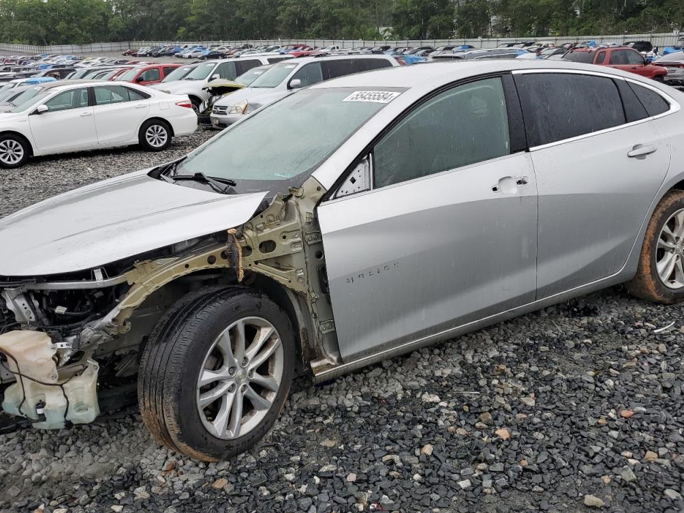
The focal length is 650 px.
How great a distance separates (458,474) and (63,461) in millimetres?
1855

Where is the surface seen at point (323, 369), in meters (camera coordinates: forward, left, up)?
(3.20, 0.09, -0.56)

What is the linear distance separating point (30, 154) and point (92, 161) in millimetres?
1142

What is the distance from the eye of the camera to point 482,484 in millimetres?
2811

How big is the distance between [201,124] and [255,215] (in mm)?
15815

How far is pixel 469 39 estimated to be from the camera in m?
72.9

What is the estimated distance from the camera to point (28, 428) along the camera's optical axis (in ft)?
11.0

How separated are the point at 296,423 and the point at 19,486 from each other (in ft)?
4.25

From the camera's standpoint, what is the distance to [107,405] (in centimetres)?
295

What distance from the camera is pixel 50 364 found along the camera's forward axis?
2654mm

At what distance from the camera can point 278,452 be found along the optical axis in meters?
3.10

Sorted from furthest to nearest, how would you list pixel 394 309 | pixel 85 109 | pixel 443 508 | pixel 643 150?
1. pixel 85 109
2. pixel 643 150
3. pixel 394 309
4. pixel 443 508

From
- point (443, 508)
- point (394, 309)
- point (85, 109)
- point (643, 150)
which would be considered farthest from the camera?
point (85, 109)

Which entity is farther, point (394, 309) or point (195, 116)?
point (195, 116)

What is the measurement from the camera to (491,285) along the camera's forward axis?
3.56 meters

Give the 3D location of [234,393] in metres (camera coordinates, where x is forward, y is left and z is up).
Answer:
(2.96, 0.49, -0.62)

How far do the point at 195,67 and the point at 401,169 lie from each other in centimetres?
1814

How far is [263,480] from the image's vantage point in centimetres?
289

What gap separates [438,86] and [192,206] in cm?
147

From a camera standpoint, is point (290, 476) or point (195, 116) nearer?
point (290, 476)

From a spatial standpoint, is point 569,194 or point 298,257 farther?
point 569,194

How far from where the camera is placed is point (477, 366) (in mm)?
3854

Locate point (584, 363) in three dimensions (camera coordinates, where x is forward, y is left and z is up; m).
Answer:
(3.83, -1.44, -0.63)
